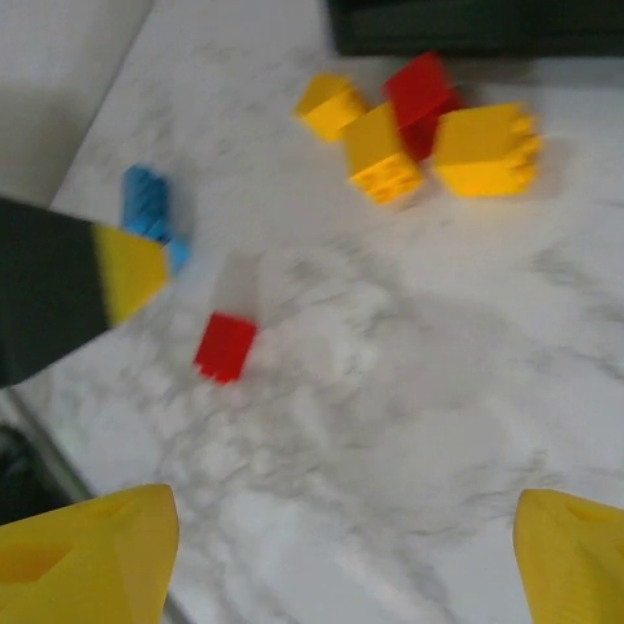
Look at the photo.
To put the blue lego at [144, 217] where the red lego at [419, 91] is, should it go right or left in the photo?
Right.

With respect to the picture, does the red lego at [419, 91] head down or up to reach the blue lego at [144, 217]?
Down.

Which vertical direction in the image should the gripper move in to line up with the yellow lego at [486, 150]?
Up.

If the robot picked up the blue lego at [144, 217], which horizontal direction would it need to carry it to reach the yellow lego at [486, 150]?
Right.

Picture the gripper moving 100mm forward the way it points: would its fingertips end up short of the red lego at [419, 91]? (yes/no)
Yes.

